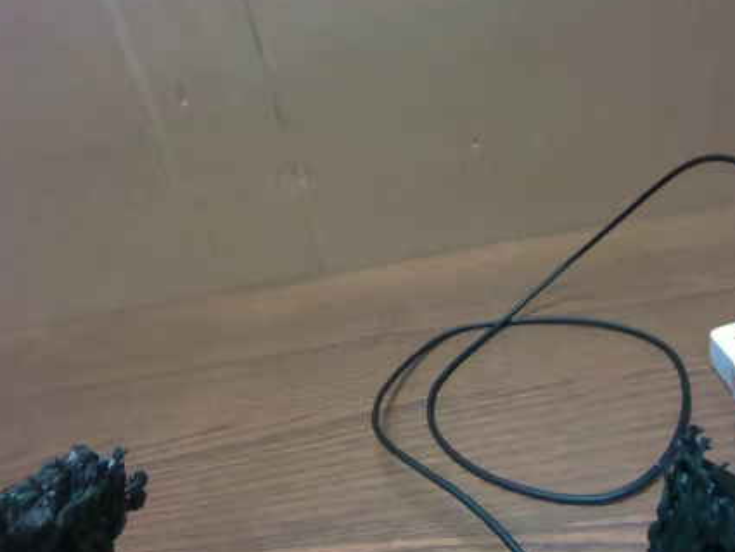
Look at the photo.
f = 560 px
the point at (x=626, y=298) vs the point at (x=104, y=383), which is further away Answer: The point at (x=104, y=383).
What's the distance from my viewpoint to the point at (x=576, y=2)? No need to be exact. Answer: 51 cm.
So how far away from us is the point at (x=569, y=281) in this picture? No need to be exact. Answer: 51 cm.
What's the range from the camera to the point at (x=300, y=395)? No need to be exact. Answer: 46 cm.
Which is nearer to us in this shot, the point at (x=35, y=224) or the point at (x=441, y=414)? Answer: The point at (x=441, y=414).
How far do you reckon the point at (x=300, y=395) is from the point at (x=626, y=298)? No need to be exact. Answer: 28 cm.
